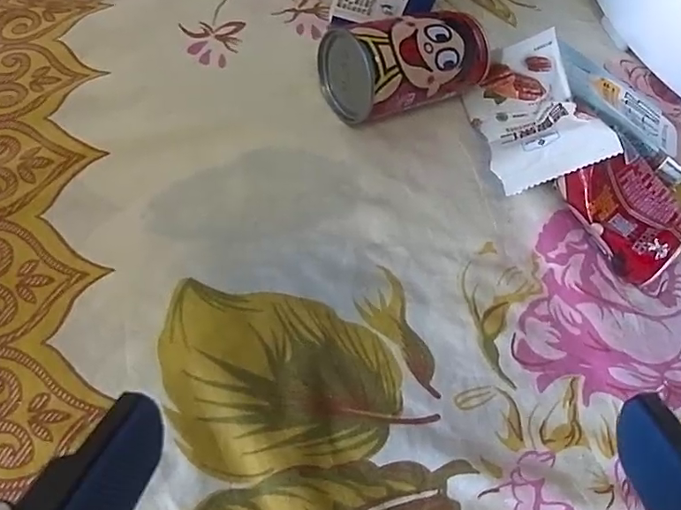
Relative to the red can @ [389, 67], tell me if the red wrapper @ [630, 211] is right or left in the image.
Right
The red can @ [389, 67] wider than 0.03 m? Reply YES or NO.
YES
In the image, to move the red wrapper @ [630, 211] to the red can @ [389, 67], is the direction down or up?
Up
